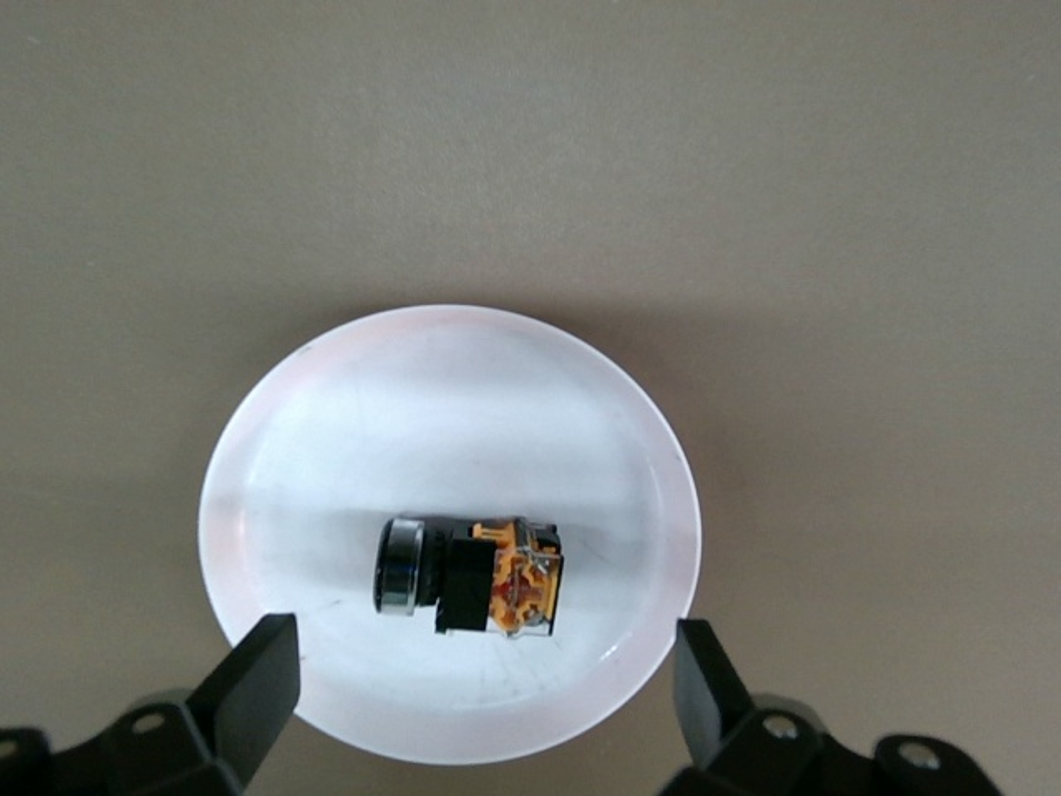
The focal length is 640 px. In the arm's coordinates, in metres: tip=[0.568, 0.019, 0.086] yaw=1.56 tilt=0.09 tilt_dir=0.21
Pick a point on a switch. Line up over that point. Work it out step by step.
Switch: pixel (471, 576)
Going straight down, the gripper lands at: (500, 506)
Offset right in the picture ~ -0.010 m
Offset up in the picture ~ -0.014 m
Picture right, in the arm's axes = (cos(yaw), sin(yaw)) = (cos(1.56), sin(1.56)) = (0.011, 1.000)
Picture up, in the arm's axes = (-sin(yaw), cos(yaw)) = (-1.000, 0.011)
Move = offset right * picture right + offset up * picture up = -0.010 * (0.011, 1.000) + (-0.014) * (-1.000, 0.011) = (0.014, -0.010) m
New position = tip + move = (0.568, 0.019) + (0.014, -0.010) = (0.582, 0.009) m
Length of the move = sqrt(0.014**2 + (-0.010)**2) = 0.017 m
Lined up to begin with (within 0.02 m)? 0.017 < 0.02, so yes
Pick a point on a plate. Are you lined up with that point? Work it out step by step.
Plate: pixel (448, 415)
Going straight down, the gripper lands at: (500, 506)
Offset right in the picture ~ -0.019 m
Offset up in the picture ~ 0.038 m
Picture right, in the arm's axes = (cos(yaw), sin(yaw)) = (cos(1.56), sin(1.56)) = (0.011, 1.000)
Picture up, in the arm's axes = (-sin(yaw), cos(yaw)) = (-1.000, 0.011)
Move = offset right * picture right + offset up * picture up = -0.019 * (0.011, 1.000) + 0.038 * (-1.000, 0.011) = (-0.038, -0.019) m
New position = tip + move = (0.568, 0.019) + (-0.038, -0.019) = (0.530, 0.000) m
Length of the move = sqrt((-0.038)**2 + (-0.019)**2) = 0.042 m
Lined up (within 0.02 m)? 0.042 >= 0.02, so no
